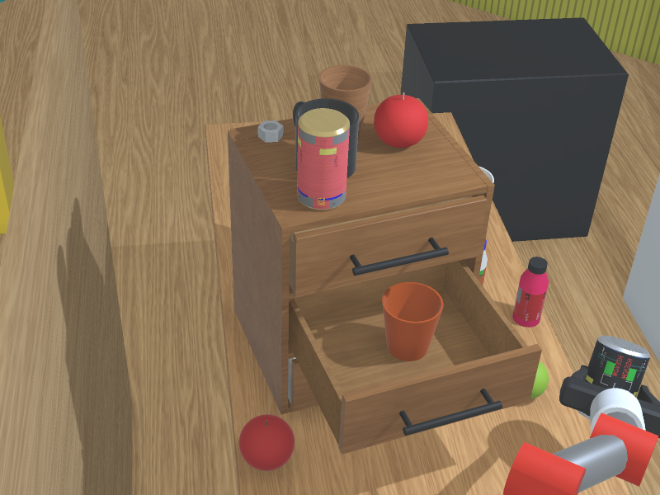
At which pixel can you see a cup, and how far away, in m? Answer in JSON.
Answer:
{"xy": [412, 308], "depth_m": 1.426}

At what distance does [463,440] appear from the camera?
1.461m

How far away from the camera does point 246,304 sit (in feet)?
5.136

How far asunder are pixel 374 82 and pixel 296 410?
2.780 meters

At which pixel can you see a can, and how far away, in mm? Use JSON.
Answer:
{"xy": [322, 158], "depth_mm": 1241}

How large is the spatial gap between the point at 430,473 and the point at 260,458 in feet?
0.818

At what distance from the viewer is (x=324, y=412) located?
131.6cm

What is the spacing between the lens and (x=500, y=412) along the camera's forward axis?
4.941ft

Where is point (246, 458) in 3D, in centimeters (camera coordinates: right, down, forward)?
(-11.8, 29.7, 137.6)

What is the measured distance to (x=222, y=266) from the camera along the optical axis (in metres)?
1.756

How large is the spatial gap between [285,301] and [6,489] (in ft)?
1.639

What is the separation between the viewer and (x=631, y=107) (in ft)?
13.116

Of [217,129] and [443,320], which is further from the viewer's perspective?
[217,129]

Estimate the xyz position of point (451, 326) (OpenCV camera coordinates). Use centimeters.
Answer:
(18.3, 11.8, 146.5)

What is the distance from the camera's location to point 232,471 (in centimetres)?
249.4

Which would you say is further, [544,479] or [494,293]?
[494,293]

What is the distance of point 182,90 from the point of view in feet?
13.063

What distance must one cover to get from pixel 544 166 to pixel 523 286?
5.095 ft

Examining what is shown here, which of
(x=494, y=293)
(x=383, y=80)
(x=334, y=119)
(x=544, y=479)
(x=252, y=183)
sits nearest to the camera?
(x=544, y=479)
